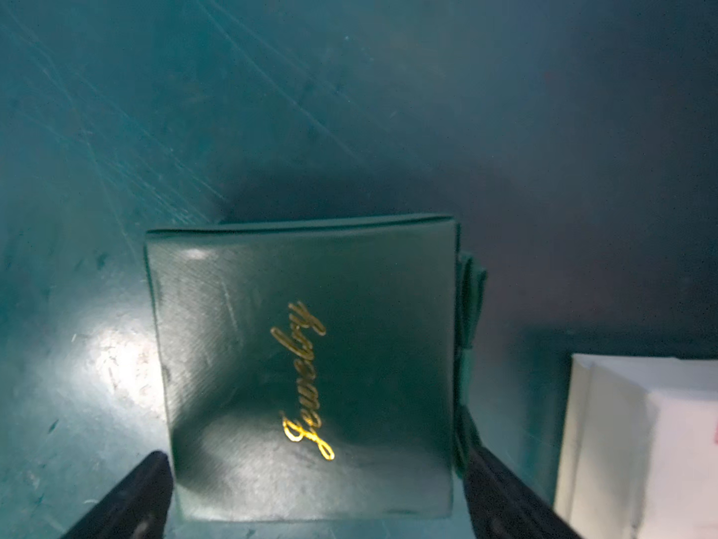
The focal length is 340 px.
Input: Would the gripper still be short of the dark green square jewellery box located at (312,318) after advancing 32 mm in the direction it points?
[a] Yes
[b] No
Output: [b]
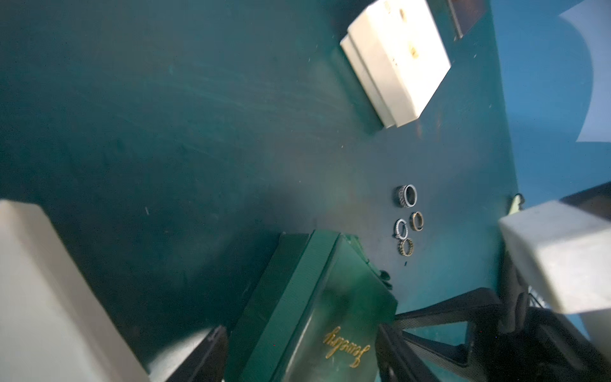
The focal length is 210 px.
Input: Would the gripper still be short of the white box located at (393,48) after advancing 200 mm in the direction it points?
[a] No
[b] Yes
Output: [a]
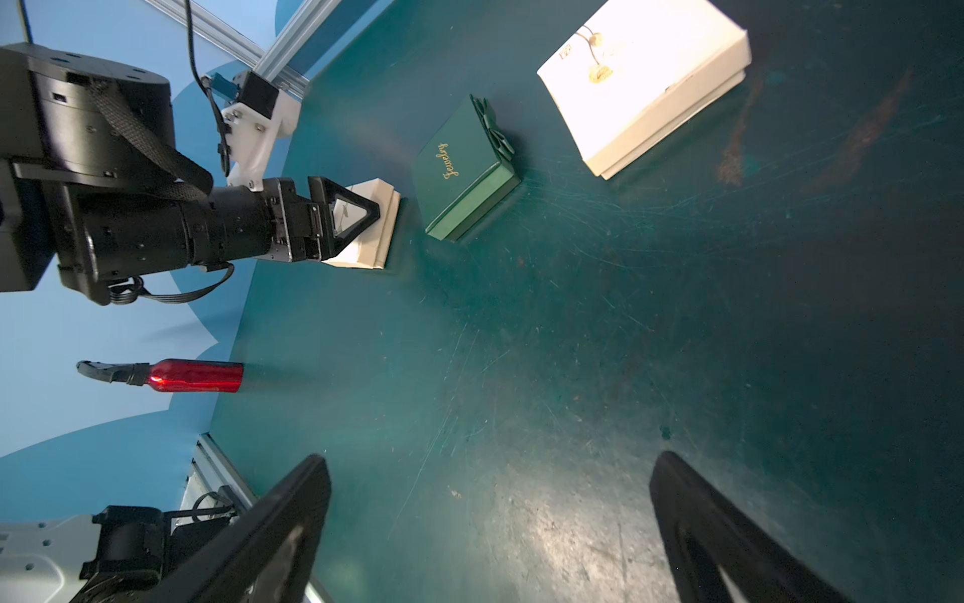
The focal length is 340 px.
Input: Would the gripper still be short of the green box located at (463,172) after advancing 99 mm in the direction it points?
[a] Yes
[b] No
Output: [a]
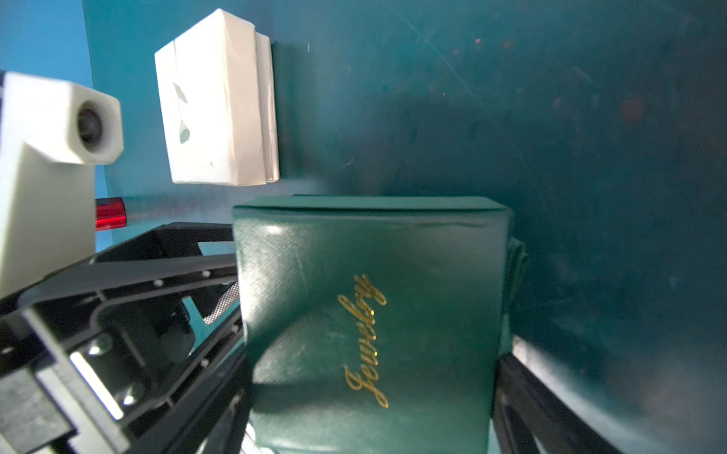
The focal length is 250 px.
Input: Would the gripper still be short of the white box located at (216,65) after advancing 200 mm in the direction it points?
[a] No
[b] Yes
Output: [a]
